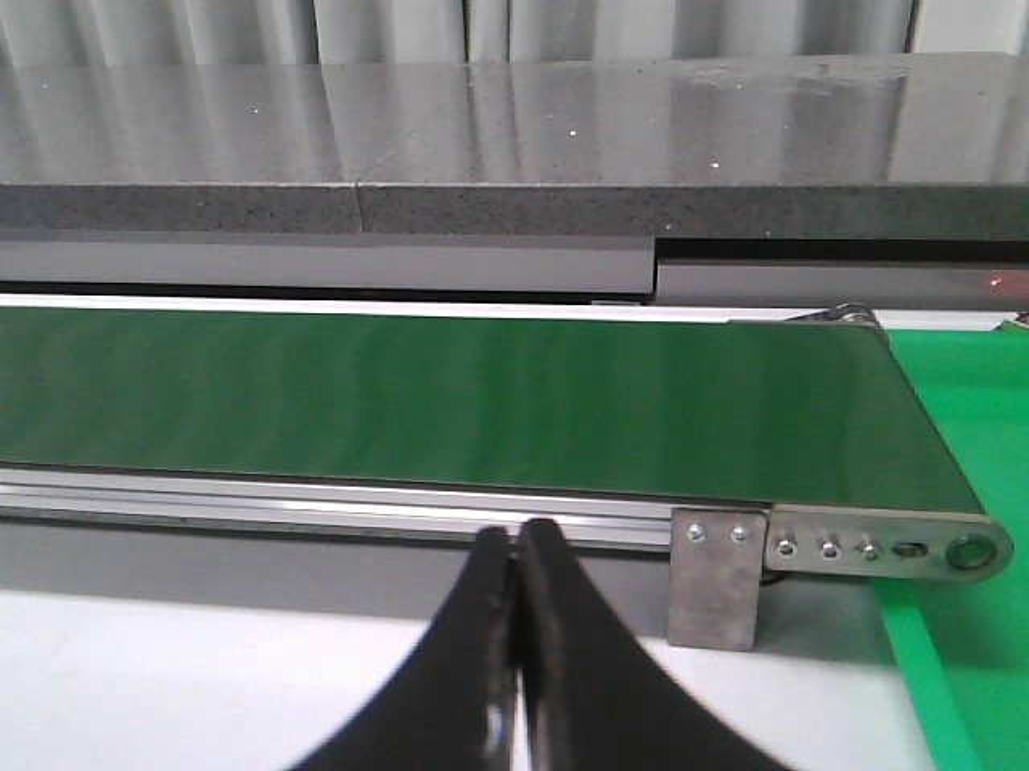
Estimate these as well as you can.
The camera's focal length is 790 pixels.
how wide would u say the metal bracket located at <716, 542> is
approximately 0.032 metres
